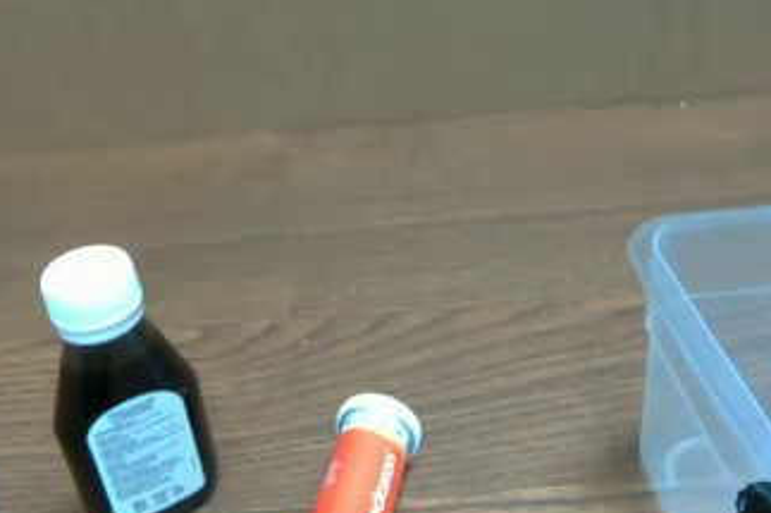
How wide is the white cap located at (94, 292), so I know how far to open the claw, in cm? 2.9 centimetres or so.
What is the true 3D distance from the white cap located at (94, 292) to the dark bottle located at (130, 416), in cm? Best guess: 4.7 centimetres.
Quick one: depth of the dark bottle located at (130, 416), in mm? The depth is 267 millimetres.
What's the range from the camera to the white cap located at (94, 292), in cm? It's 25.2 centimetres away.
